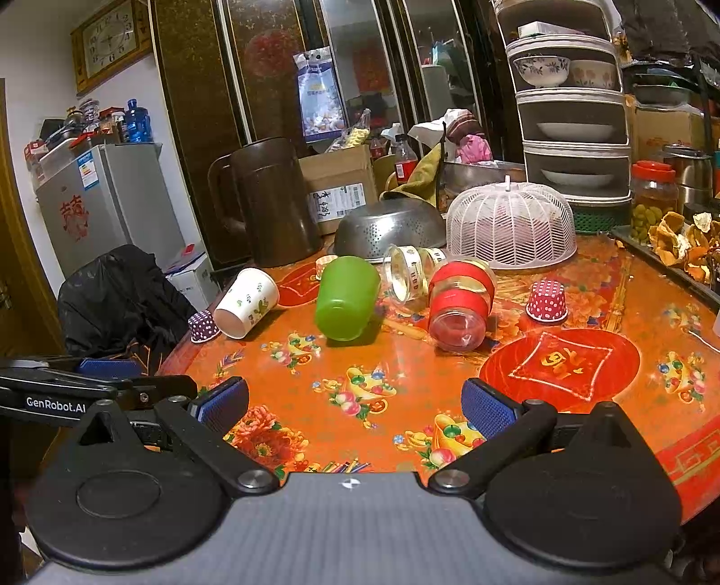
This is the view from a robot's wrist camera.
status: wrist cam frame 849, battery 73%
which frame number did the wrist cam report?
The wrist cam reported frame 849.
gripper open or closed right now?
Open, jaws spread apart
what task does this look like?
Picking up or sorting cups on a table
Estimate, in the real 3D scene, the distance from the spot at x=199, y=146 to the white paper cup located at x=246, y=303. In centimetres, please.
103.4 cm
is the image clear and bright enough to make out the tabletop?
Yes, the scene is well lit and the tabletop is reasonably sharp.
